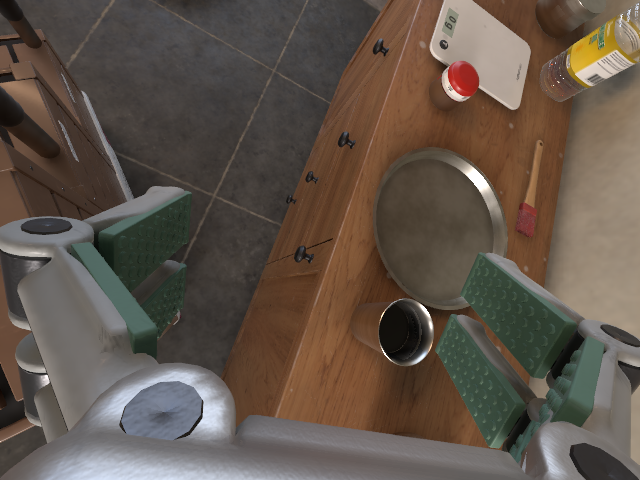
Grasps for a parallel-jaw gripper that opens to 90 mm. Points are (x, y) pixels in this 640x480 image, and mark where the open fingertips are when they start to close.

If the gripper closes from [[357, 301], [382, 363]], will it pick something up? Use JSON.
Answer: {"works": true}

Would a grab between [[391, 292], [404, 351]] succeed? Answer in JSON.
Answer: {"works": false, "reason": "misses"}

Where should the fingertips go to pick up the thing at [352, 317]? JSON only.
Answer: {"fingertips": [[364, 355], [379, 294]]}

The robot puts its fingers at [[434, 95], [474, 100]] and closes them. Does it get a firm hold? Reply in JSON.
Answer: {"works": true}

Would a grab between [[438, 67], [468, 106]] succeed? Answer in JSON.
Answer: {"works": true}

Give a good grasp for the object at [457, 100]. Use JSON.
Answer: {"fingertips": [[438, 67], [467, 107]]}

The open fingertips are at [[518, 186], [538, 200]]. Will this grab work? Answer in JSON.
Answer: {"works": true}

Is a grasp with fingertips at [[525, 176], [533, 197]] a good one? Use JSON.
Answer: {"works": false, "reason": "slips"}

